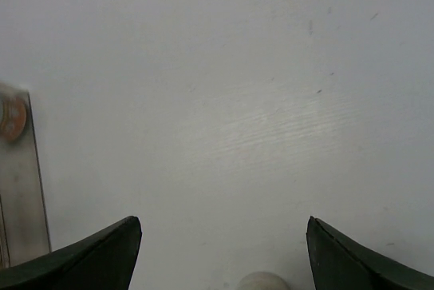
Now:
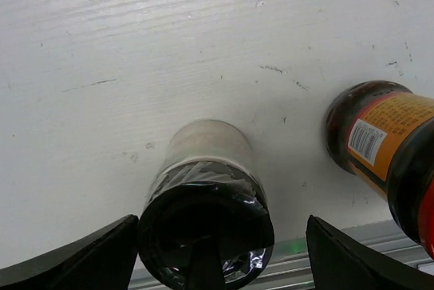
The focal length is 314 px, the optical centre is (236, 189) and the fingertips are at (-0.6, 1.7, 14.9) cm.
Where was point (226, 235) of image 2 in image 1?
out of view
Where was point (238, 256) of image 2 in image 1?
out of view
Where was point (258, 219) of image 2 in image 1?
out of view
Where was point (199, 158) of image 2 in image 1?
out of view
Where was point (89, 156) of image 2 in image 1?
[188, 288]
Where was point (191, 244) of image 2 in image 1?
out of view
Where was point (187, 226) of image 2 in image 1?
out of view
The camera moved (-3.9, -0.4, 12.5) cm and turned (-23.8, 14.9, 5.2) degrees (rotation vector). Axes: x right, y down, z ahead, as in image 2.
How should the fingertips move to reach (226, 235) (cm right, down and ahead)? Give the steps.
In image 1: out of view, so can't triangulate
Depth ~ 13.4 cm
Right of the camera = (x - centre x) * depth / focal length = (226 - 236) * 13.4 / 314 = -0.4 cm
Down from the camera = (y - centre y) * depth / focal length = (235 - 189) * 13.4 / 314 = 2.0 cm
From the fingertips = (right, down, depth) - fingertips = (-0.4, 2.0, 13.4) - (-0.6, 1.7, 14.9) = (0.2, 0.3, -1.5) cm
Is that point where the fingertips would close? maybe
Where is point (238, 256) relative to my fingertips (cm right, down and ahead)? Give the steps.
In image 1: out of view, so can't triangulate
Depth ~ 13.9 cm
Right of the camera = (x - centre x) * depth / focal length = (238 - 236) * 13.9 / 314 = 0.1 cm
Down from the camera = (y - centre y) * depth / focal length = (256 - 189) * 13.9 / 314 = 3.0 cm
From the fingertips = (right, down, depth) - fingertips = (0.1, 3.0, 13.9) - (-0.6, 1.7, 14.9) = (0.7, 1.3, -1.0) cm
Is that point where the fingertips would close? yes
